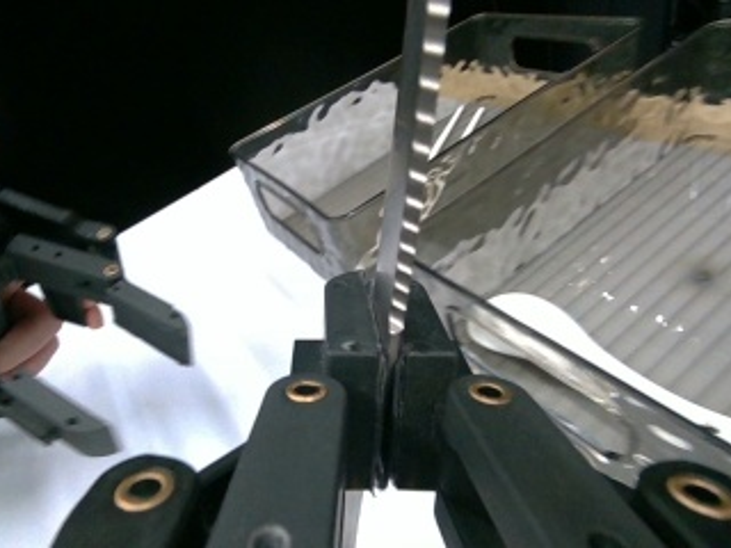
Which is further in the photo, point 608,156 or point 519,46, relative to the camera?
point 519,46

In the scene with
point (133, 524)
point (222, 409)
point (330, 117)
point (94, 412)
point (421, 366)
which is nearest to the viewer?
point (133, 524)

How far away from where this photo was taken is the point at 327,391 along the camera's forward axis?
0.067 m

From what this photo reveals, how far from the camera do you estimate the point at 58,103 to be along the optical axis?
627 mm

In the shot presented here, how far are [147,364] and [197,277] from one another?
8.7 cm

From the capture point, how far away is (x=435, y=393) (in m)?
0.076

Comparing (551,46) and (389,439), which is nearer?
(389,439)

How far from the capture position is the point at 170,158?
741mm

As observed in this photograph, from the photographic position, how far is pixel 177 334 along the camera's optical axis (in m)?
0.193

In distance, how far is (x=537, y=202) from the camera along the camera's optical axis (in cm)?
28.8

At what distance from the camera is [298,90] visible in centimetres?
83.5

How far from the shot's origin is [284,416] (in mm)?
61

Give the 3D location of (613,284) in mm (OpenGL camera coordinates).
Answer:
(133, -6, -282)

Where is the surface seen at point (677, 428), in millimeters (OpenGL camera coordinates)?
(87, -43, -147)

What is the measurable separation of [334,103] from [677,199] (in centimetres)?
25.0

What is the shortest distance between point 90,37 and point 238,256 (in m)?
0.456
